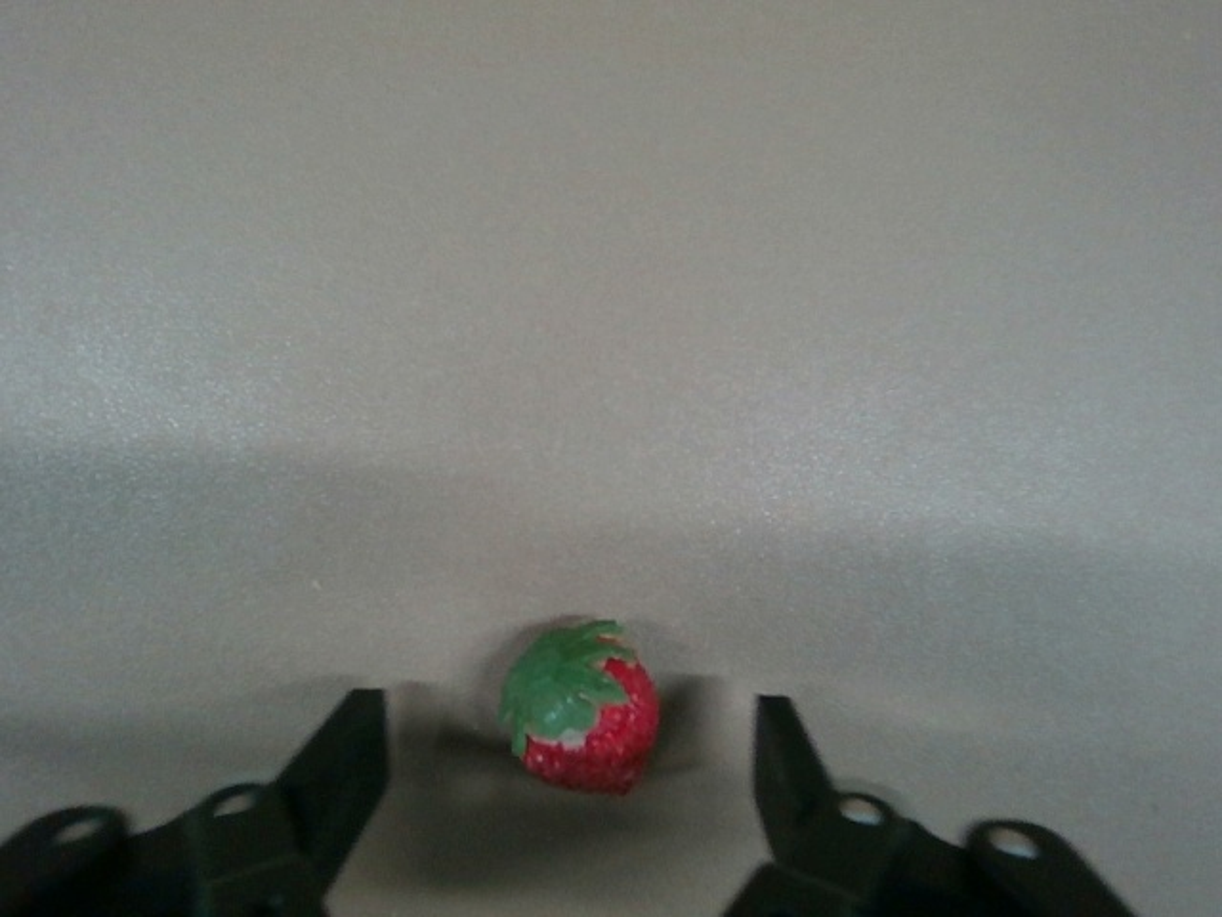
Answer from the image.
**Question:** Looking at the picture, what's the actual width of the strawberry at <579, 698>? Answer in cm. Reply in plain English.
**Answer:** Best guess: 3.1 cm.

